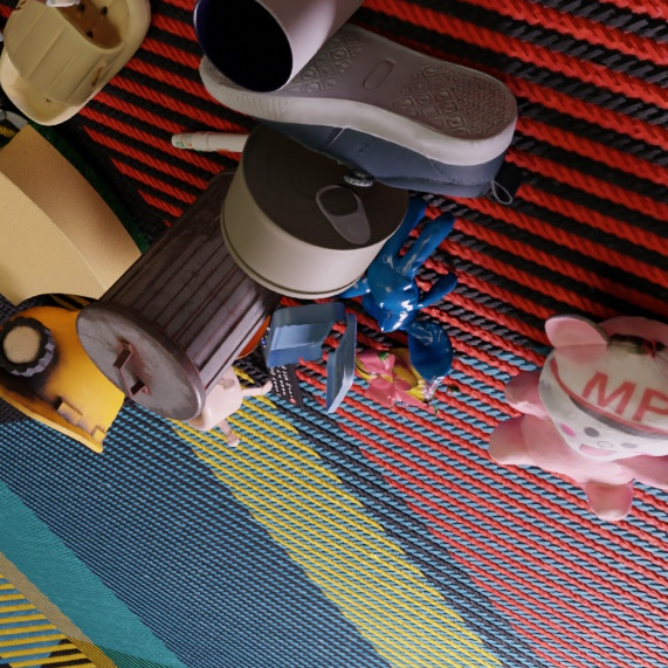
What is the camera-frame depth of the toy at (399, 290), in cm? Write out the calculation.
Edges: (422, 197), (422, 379)
Actual span parallel to the image plane ≈ 14.9 cm
Apparent span = 379 - 197 = 182 px
Focal length ≈ 1070 px
Depth = focal length × actual span / apparent span = 1070 × 14.9 / 182 = 87.6 cm
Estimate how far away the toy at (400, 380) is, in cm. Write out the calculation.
Edges: (363, 389), (435, 390)
Actual span parallel to the image plane ≈ 6.6 cm
Apparent span = √((435 - 363)² + (390 - 389)²) = 72 px
Depth = focal length × actual span / apparent span = 1070 × 6.6 / 72 = 98.1 cm
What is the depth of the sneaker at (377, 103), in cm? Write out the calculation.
Edges: (200, 62), (516, 181)
Actual span parallel to the image plane ≈ 23.7 cm
Apparent span = √((516 - 200)² + (181 - 62)²) = 338 px
Depth = focal length × actual span / apparent span = 1070 × 23.7 / 338 = 75.0 cm
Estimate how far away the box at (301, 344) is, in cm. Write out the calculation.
Edges: (328, 302), (328, 412)
Actual span parallel to the image plane ≈ 10.0 cm
Apparent span = 412 - 302 = 110 px
Depth = focal length × actual span / apparent span = 1070 × 10.0 / 110 = 97.3 cm
